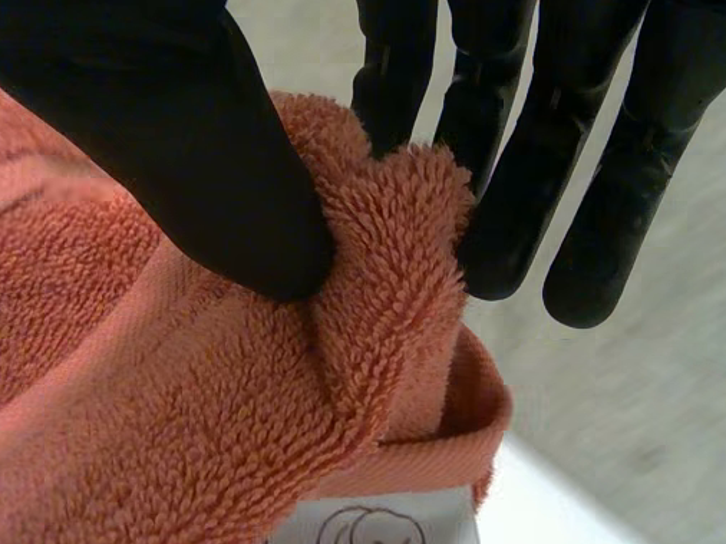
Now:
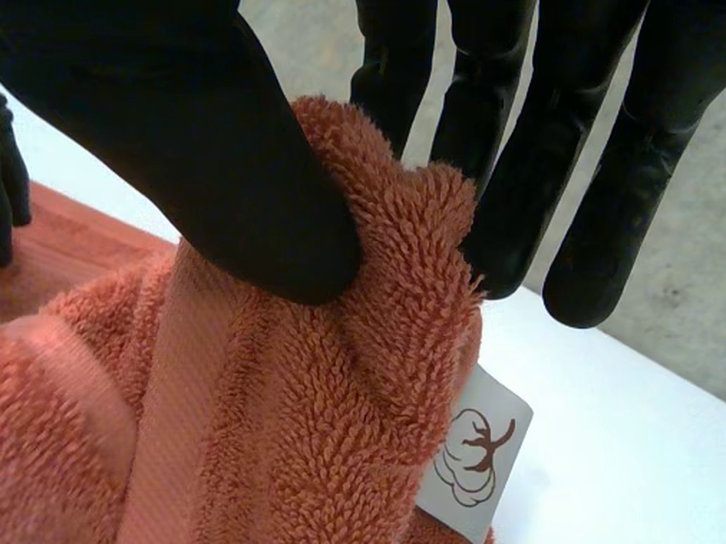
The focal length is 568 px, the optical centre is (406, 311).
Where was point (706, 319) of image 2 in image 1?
[685, 490]
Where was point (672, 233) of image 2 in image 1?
[654, 386]
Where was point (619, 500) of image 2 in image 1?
out of view
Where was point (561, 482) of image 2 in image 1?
out of view
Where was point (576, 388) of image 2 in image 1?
out of view
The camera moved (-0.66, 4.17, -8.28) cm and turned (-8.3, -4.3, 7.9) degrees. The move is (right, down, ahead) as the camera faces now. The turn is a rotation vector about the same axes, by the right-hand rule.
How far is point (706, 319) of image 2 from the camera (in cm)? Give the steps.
Match in image 1: (685, 490)
Lens distortion: small
Without the rotation = (685, 490) rotated by (8.3, 4.3, -7.9) degrees = (747, 366)
Disparity in y = 366 - 319 = 47 px
Pixels from centre = 366 - 311 = 55 px
Depth = (focal length * move down - pixels from centre * move ahead) / disparity = (568 * 4.17 - 55 * (-8.28)) / 47 = (2368.56 - (-455.4)) / 47 = 2823.96 / 47 = 60.1 cm
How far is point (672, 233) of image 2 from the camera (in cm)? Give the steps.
Match in image 1: (654, 386)
Lens distortion: small
Without the rotation = (654, 386) rotated by (8.3, 4.3, -7.9) degrees = (708, 266)
Disparity in x = 708 - 672 = 36 px
Pixels from centre = 708 - 406 = 302 px
Depth = (focal length * move right - pixels from centre * move ahead) / disparity = (568 * (-0.66) - 302 * (-8.28)) / 36 = (-374.88 - (-2500.56)) / 36 = 2125.68 / 36 = 59.0 cm
